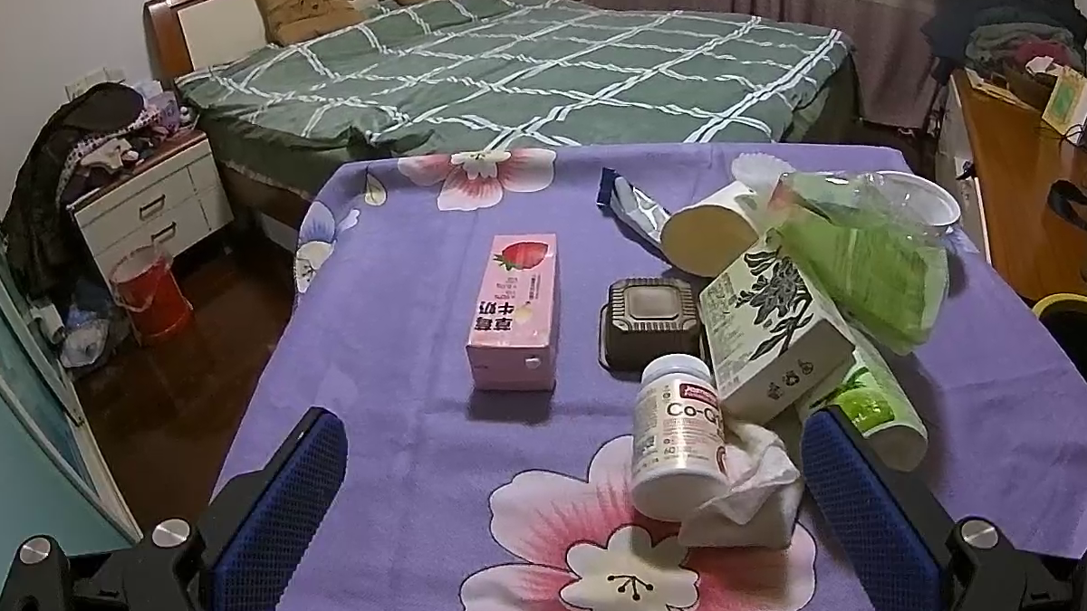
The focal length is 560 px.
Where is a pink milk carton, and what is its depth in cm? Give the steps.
Location: (514, 311)
Edge pixels: (474, 313), (558, 313)
Apparent size = 558 - 474 = 84 px
Real size ≈ 5.3 cm
Distance = focal length * real size / apparent size = 560 * 5.3 / 84 = 35.3 cm
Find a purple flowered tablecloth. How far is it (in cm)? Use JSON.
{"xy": [408, 391], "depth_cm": 34.6}
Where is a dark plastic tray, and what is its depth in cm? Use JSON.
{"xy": [650, 323], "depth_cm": 35.1}
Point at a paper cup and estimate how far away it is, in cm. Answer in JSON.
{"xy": [707, 242], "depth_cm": 40.2}
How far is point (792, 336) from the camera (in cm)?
26.5
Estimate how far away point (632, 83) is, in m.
1.408
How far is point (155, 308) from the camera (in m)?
1.434
